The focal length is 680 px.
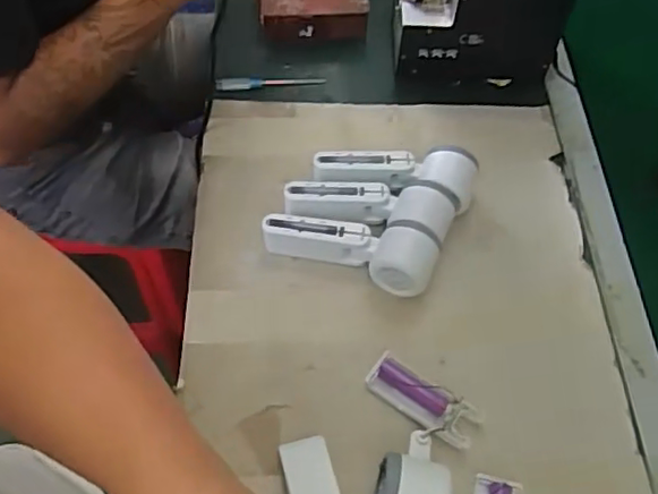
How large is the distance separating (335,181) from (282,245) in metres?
0.086

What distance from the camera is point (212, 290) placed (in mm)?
654

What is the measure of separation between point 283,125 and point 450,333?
0.306 metres

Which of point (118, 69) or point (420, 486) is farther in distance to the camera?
point (118, 69)

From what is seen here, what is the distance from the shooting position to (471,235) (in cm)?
70.3

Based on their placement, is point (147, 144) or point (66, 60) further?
point (147, 144)

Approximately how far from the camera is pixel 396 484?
0.533m

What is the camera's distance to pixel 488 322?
2.146ft

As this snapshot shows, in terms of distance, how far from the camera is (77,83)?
661 mm

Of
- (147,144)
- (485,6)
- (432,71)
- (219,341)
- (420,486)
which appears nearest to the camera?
(420,486)

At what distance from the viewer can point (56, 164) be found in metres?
0.884

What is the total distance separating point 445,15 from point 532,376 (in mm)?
408

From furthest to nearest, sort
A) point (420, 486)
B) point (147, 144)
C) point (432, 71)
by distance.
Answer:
point (147, 144) > point (432, 71) > point (420, 486)

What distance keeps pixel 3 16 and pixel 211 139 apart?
24.6 cm

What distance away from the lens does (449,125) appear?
2.566 feet

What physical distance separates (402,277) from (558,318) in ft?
0.530

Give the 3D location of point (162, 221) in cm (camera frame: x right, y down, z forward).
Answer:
(-21.7, -3.3, 89.6)

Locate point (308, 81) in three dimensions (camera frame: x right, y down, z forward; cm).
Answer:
(-2.4, -19.7, 81.3)

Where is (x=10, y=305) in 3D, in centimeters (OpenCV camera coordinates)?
(-14.1, 2.6, 30.7)

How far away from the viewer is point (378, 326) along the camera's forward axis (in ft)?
2.103

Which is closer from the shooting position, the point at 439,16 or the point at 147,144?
the point at 439,16

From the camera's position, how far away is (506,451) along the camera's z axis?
59.1cm

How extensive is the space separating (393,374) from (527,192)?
10.54 inches
